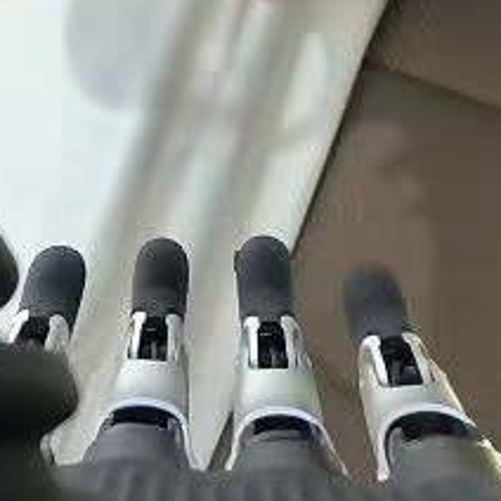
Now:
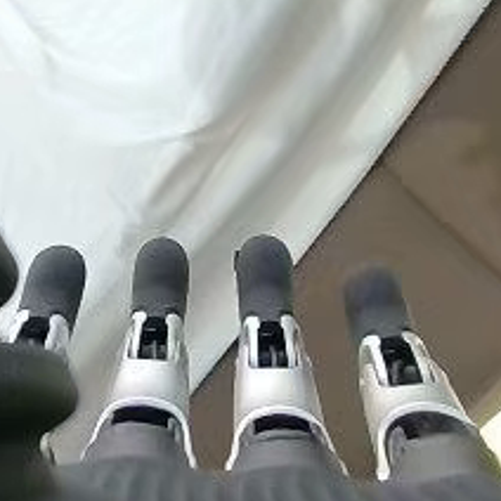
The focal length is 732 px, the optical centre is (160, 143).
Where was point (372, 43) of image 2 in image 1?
[226, 206]
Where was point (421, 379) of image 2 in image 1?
on the gripper
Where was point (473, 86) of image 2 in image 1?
[340, 229]
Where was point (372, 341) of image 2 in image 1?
on the gripper
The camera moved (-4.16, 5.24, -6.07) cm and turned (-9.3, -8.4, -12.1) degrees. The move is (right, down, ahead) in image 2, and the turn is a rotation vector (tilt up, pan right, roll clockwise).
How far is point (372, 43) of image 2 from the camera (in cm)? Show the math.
Same point in image 1: (226, 206)
Lens distortion: small
Corrected for the turn = (226, 206) rotated by (9.3, 8.4, 12.1) degrees = (333, 112)
Shift in y = 112 - 43 = 69 px
Pixels from centre = 112 - 143 = -31 px
Depth = (focal length × move down - pixels from centre × move ahead) / shift = (732 × 5.24 - (-31) × (-6.07)) / 69 = (3835.68 - 188.17) / 69 = 3647.51 / 69 = 52.9 cm
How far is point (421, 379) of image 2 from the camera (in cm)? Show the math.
Same point in image 1: it moves with the camera, so can't triangulate
Depth ≈ 14.3 cm
